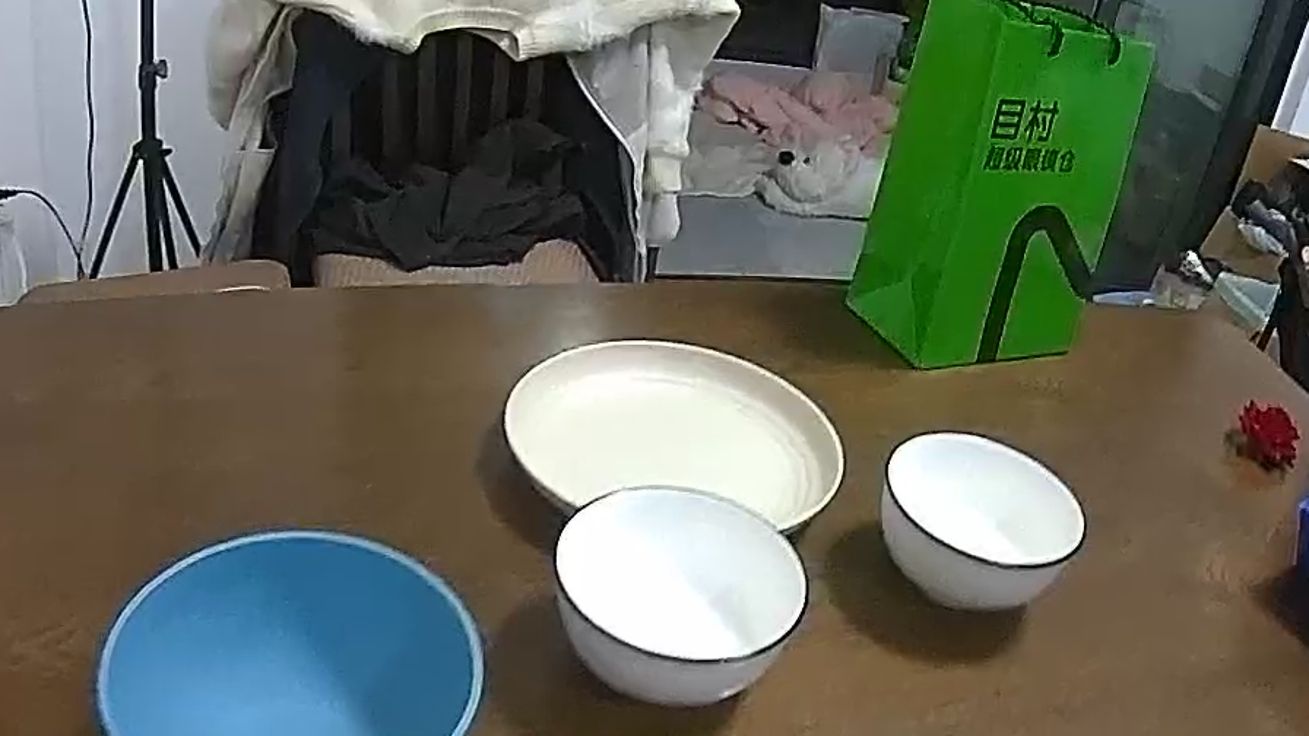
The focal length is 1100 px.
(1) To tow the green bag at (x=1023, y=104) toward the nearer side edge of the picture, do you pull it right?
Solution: yes
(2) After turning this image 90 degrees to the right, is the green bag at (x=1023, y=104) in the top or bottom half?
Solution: bottom
